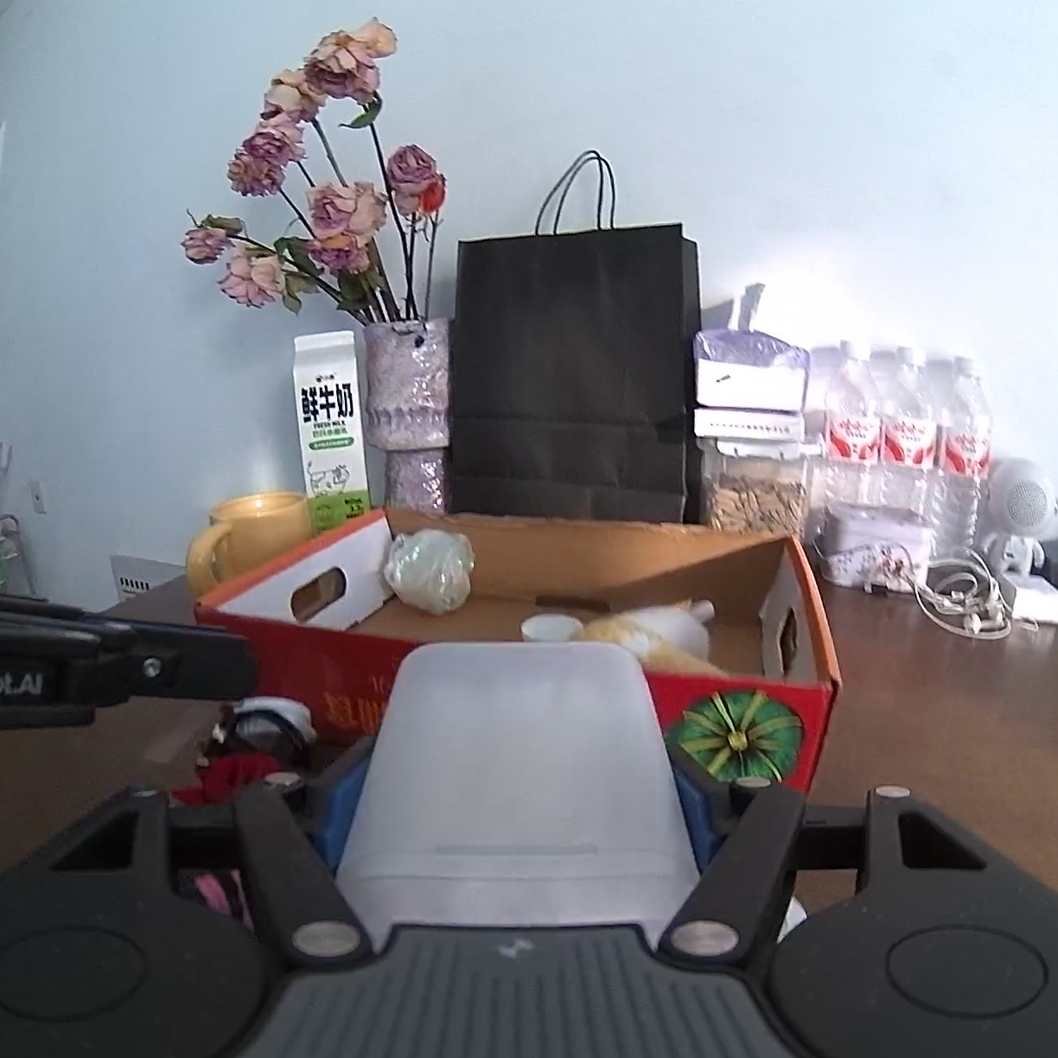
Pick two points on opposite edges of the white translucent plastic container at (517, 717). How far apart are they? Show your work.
Actual size ≈ 5.2 cm
Edges: (362, 794), (675, 789)
Size in the image = √((675 - 362)² + (794 - 789)²) = 313 px
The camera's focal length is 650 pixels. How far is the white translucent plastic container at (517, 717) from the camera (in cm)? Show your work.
Depth = focal length · actual size / size in the image = 650 · 5.2 / 313 = 10.8 cm
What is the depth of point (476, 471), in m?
0.69
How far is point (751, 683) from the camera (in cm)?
24.2
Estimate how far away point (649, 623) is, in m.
0.34
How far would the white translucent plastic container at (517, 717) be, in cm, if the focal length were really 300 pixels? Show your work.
Depth = focal length · actual size / size in the image = 300 · 5.2 / 313 = 5.0 cm
